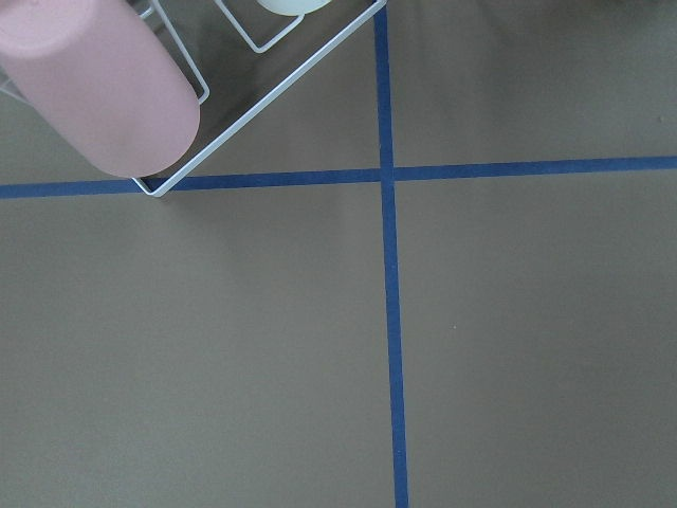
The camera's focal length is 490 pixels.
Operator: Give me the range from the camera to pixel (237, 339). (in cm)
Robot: 36.1 cm
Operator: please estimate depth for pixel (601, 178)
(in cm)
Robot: 36.2 cm
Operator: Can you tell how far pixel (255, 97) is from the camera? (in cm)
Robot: 35.9 cm
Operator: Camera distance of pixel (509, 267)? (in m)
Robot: 0.363 m
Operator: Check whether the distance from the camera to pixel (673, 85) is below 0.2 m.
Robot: no
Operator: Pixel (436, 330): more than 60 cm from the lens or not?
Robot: no
